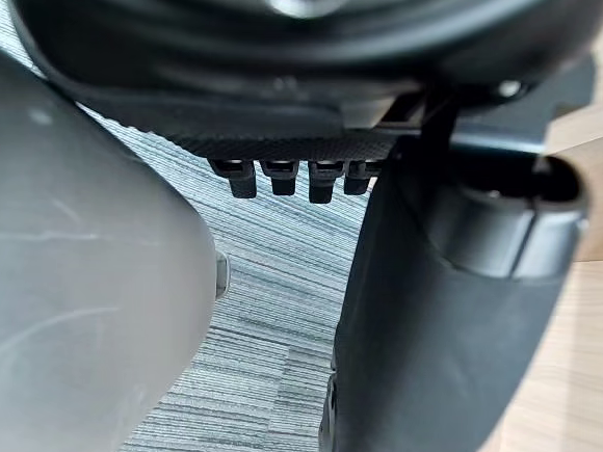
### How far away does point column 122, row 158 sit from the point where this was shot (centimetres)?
~6.7cm

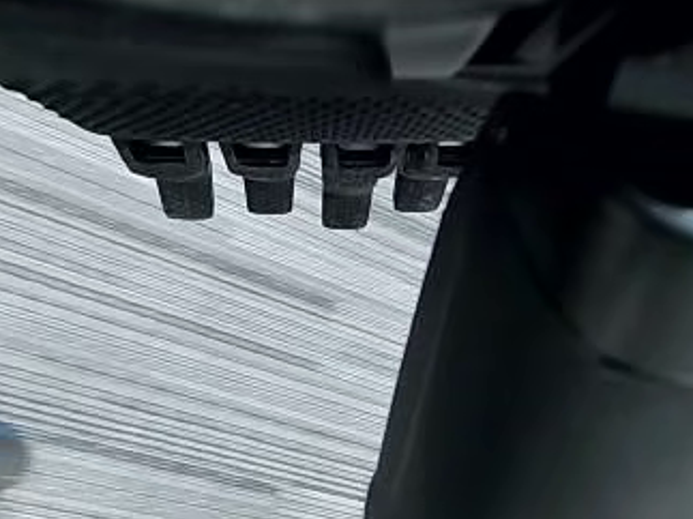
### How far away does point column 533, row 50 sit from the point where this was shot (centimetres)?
~4.9cm

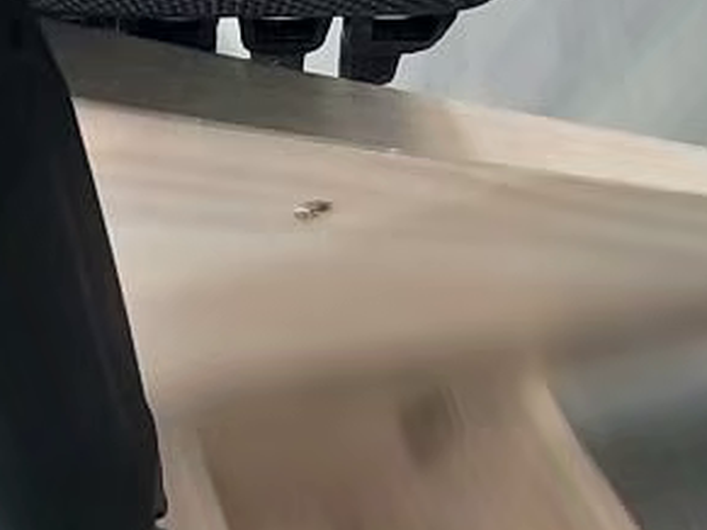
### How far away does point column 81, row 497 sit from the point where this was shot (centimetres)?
~6.5cm

